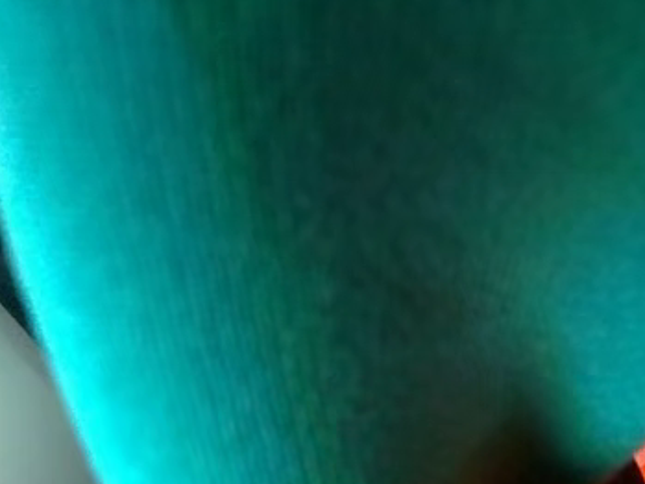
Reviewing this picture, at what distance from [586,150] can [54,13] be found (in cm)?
4.1

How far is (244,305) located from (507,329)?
24 mm

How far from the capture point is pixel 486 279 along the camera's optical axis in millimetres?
60

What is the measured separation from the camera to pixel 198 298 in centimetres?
5.0

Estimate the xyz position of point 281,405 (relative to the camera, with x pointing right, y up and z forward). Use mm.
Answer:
(-3, -12, 53)

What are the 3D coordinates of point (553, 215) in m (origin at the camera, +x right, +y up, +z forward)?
(0.019, 0.002, 0.060)

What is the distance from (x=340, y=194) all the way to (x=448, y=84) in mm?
11

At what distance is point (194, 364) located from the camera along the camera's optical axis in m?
0.051

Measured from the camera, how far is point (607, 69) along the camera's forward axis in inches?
2.21

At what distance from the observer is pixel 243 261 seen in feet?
0.165

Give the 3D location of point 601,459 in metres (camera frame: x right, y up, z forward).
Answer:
(0.026, -0.020, 0.068)

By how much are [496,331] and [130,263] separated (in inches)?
1.21

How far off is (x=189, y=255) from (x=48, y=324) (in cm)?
1.1

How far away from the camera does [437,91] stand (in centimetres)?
5.3

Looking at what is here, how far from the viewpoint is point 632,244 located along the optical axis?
0.063 meters

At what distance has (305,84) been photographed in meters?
0.049

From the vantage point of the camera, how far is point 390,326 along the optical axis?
56mm
